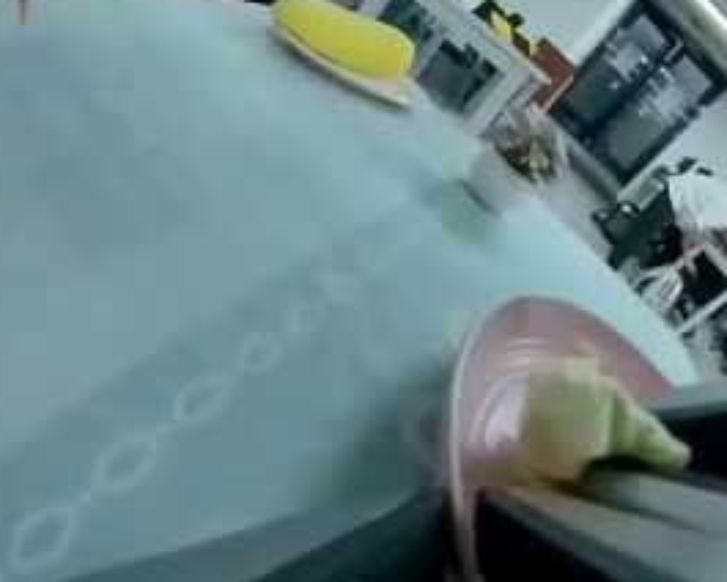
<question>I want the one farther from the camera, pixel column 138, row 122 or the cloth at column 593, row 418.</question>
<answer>Pixel column 138, row 122</answer>
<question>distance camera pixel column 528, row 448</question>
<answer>138mm</answer>
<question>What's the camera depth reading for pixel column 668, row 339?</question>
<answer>415mm</answer>
